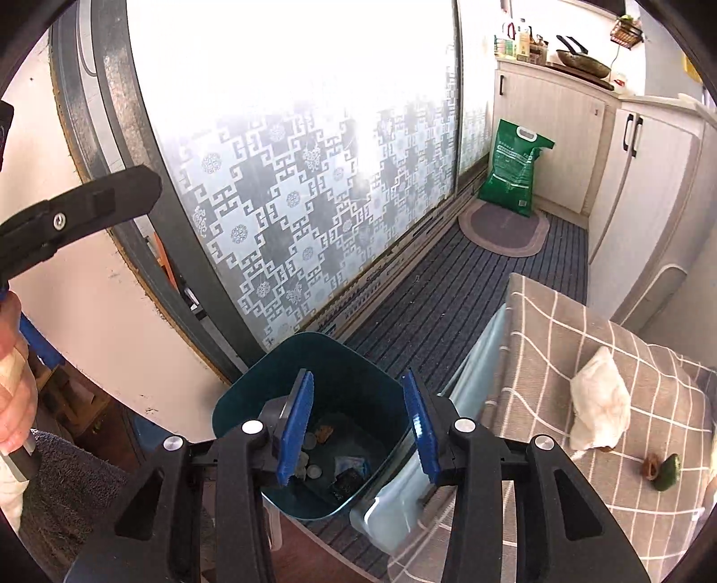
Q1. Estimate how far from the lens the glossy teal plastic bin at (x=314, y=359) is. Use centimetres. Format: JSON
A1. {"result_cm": 43.4}

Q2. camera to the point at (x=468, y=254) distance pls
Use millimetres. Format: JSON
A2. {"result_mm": 919}

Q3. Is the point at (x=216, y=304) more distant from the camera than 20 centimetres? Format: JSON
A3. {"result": true}

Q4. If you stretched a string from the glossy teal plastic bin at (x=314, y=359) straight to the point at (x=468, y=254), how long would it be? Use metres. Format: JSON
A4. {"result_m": 0.722}

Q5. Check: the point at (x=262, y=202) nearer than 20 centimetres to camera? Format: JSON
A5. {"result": false}

